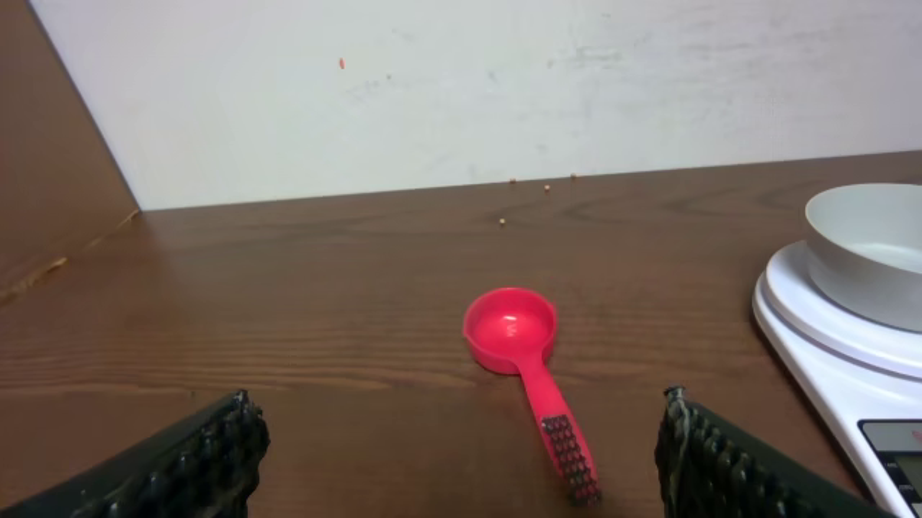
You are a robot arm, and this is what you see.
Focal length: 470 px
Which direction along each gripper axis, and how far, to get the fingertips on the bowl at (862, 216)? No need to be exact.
right: 28 cm; down: 4 cm; forward: 24 cm
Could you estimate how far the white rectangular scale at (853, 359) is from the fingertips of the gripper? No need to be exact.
about 28 cm
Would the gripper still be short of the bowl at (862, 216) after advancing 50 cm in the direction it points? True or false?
false
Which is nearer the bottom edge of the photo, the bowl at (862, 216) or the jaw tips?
the jaw tips
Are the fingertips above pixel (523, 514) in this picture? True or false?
true
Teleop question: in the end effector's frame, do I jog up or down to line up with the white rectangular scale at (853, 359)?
down
